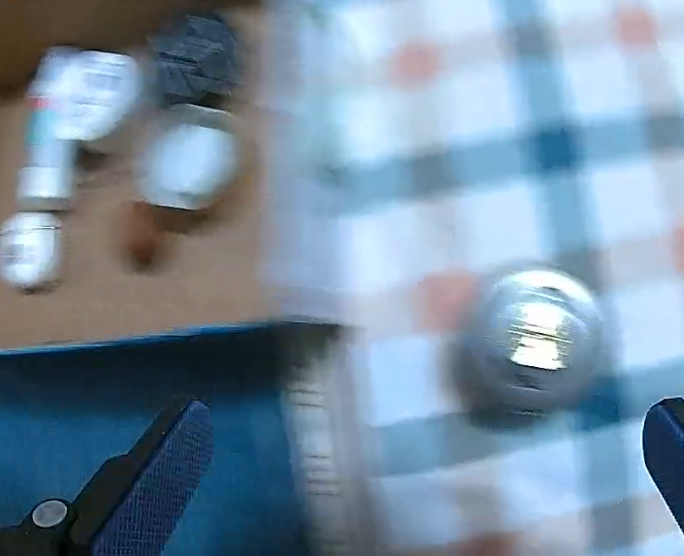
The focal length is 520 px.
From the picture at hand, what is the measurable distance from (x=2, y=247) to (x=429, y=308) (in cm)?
35.6

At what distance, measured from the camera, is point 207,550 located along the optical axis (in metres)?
0.297

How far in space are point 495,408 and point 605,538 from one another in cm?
10.1

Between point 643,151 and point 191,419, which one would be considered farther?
point 643,151

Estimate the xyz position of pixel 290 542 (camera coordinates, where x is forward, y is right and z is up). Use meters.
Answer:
(0.284, -0.035, -0.157)

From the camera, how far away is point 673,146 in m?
0.255

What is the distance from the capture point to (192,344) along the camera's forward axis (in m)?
0.315

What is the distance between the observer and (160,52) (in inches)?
12.49

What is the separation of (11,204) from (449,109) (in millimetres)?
363

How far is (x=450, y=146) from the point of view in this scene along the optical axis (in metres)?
0.291

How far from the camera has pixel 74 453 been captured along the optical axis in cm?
33.3

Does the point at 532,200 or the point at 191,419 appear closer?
the point at 191,419

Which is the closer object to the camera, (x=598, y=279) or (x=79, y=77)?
(x=598, y=279)

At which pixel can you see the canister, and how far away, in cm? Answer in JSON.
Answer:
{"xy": [532, 334], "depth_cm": 22.2}

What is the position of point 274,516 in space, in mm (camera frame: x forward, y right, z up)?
(288, -44, -141)

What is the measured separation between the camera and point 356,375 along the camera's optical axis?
0.939ft

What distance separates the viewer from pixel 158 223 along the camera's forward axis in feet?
1.055

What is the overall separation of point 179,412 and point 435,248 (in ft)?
0.677
